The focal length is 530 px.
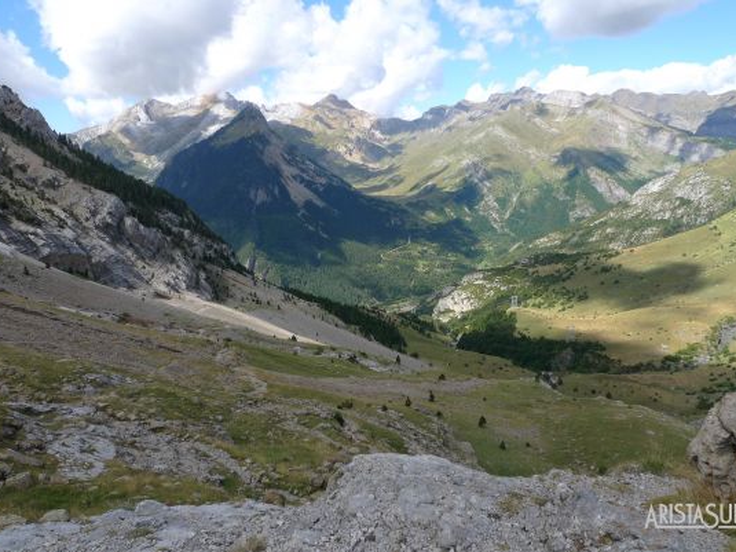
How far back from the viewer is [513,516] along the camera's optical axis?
17.4 metres

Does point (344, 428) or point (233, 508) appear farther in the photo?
point (344, 428)

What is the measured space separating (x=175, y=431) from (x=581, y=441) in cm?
4348

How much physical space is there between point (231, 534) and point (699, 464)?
1664 centimetres

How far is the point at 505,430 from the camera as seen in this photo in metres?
61.4

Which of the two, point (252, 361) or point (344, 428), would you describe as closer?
point (344, 428)

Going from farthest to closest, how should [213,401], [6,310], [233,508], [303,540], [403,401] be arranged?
[403,401] > [6,310] > [213,401] > [233,508] > [303,540]

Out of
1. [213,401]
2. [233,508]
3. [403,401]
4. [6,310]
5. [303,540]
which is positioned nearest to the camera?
[303,540]

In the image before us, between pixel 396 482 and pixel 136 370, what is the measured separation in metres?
33.0

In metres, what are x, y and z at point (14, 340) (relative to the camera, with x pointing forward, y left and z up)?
(43.10, 28.88, -5.30)

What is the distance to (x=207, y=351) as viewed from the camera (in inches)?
2643

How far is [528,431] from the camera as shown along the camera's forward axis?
62113 mm

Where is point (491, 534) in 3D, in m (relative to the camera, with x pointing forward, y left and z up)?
(16.31, -3.86, -8.06)

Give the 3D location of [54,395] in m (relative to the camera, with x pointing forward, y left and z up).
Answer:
(32.63, 19.41, -7.42)

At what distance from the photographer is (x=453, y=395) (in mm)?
79156

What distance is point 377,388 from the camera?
74.0m

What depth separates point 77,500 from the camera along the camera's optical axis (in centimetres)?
2200

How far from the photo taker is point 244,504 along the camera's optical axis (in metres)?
23.6

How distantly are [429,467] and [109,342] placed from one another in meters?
42.5

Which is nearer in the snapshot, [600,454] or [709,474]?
[709,474]

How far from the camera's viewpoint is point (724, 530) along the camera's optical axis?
51.0ft

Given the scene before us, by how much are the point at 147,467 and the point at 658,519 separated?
76.6ft

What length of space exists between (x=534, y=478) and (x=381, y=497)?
8.54 metres
